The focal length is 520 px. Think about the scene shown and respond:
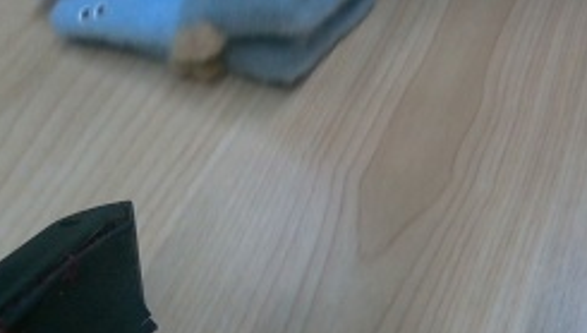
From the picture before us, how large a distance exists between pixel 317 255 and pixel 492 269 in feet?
0.140

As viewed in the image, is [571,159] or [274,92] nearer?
[571,159]

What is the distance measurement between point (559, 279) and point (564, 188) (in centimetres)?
2.7

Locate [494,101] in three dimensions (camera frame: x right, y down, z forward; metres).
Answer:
(0.060, -0.019, 0.152)

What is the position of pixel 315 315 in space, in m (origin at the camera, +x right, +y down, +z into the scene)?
(0.005, 0.035, 0.119)

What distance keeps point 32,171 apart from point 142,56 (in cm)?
5.4

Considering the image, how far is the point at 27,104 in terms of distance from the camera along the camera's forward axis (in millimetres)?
182

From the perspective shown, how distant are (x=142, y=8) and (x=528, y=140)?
12.9cm

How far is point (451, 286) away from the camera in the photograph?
0.387 ft

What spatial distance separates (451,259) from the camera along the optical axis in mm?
122

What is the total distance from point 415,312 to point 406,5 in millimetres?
115

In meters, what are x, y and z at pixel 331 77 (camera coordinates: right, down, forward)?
(0.013, -0.028, 0.168)

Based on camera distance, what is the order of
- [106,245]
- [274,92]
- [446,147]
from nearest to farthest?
1. [106,245]
2. [446,147]
3. [274,92]

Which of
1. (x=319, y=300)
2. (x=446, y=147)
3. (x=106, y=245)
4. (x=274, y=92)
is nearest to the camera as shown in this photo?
(x=106, y=245)

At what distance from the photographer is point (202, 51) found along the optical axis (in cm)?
16.3

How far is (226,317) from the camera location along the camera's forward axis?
0.122 metres

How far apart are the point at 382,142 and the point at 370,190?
1.7 cm

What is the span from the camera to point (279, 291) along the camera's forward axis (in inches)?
4.91

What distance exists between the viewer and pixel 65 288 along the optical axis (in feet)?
0.242

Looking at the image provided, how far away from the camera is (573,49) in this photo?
161 millimetres

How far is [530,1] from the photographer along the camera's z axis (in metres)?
0.178

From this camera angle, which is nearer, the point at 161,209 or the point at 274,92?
the point at 161,209
